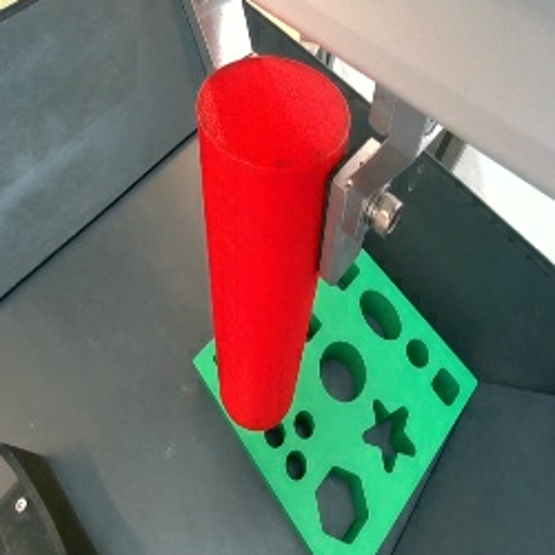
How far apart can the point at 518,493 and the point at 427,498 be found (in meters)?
0.086

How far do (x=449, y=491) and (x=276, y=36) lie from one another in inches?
17.95

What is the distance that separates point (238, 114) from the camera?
0.118 meters

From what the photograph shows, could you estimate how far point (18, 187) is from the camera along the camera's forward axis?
440 millimetres

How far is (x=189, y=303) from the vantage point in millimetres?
461

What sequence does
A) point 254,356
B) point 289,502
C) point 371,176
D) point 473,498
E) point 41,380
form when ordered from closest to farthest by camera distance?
point 371,176
point 254,356
point 289,502
point 473,498
point 41,380

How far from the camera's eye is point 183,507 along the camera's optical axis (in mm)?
375

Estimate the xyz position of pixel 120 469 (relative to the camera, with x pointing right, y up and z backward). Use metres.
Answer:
(-0.176, -0.162, -0.384)

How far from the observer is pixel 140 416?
406 mm

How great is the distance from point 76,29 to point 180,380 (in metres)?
0.384

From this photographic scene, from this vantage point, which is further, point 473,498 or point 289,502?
point 473,498

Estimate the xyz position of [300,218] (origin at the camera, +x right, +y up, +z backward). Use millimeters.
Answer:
(8, 16, -123)

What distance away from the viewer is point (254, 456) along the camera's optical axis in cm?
35.2

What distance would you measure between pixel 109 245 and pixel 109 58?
0.201 meters

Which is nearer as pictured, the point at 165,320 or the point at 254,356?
the point at 254,356

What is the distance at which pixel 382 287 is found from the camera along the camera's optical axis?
43.0cm

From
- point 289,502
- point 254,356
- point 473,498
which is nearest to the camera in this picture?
point 254,356

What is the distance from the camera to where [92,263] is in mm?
472

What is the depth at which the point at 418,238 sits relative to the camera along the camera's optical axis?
1.413ft

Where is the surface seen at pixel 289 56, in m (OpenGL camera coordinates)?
(0.016, 0.215, -0.447)

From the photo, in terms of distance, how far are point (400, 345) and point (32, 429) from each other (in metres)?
0.434

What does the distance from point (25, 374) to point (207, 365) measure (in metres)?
0.233
